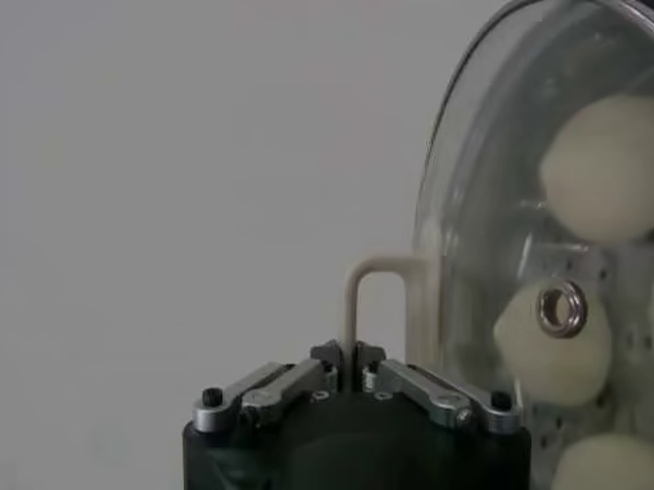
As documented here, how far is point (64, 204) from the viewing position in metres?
0.52

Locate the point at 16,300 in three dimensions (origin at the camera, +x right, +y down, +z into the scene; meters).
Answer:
(-0.364, 0.065, 0.503)

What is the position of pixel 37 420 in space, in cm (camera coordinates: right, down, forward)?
(-33.4, 20.2, 49.4)

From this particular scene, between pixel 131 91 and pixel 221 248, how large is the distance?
22.7cm

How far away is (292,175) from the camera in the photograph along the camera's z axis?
0.53 m

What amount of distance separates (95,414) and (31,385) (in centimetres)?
8.1

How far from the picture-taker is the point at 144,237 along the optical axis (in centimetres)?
51.3

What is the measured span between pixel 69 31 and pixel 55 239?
263 mm

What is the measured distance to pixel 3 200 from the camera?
51.5 cm

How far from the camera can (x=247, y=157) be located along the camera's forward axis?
1.734ft

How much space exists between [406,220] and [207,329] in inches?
10.64

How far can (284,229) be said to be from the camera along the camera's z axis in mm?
521

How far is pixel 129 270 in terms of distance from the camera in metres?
0.51

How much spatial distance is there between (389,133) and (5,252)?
1.583ft

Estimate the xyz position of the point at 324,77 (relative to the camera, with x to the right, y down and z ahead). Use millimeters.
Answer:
(-4, -207, 548)

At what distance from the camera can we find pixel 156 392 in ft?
1.64

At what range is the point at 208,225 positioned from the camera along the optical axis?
514 mm

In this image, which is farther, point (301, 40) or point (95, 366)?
point (301, 40)

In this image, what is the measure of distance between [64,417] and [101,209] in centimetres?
24.5
